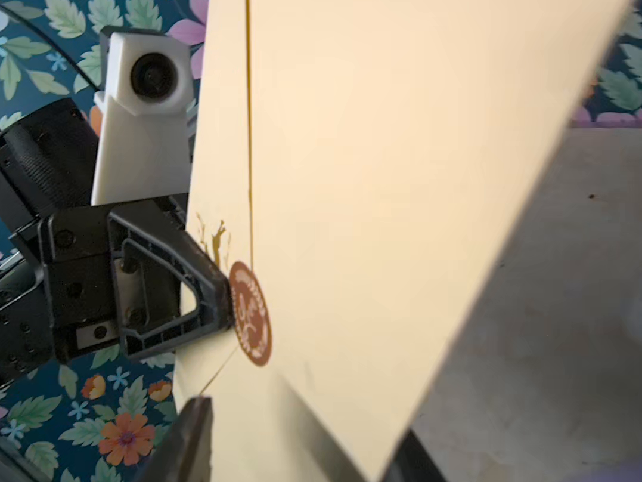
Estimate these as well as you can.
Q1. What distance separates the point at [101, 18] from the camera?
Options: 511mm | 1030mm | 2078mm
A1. 511mm

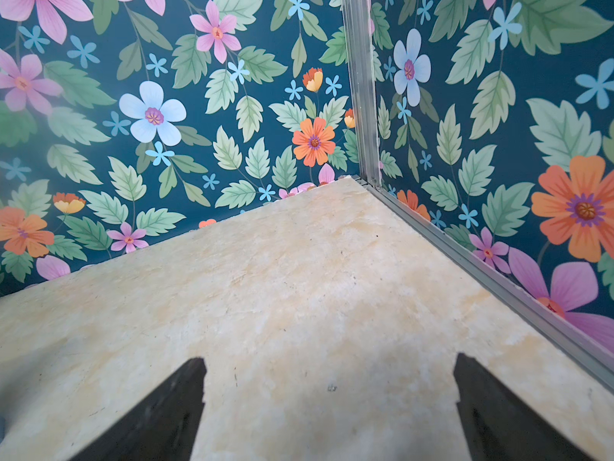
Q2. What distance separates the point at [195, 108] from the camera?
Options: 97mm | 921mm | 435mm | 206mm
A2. 435mm

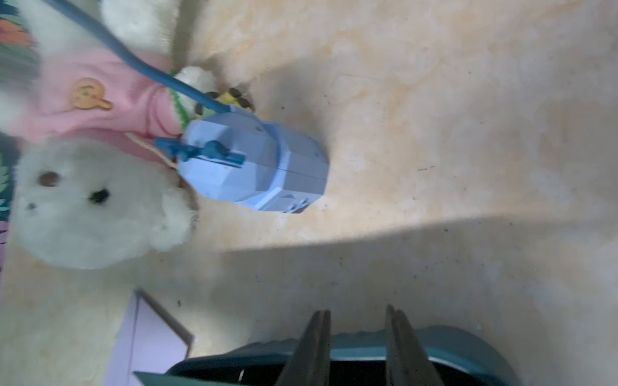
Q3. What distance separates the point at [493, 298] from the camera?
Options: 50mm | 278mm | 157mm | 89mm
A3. 157mm

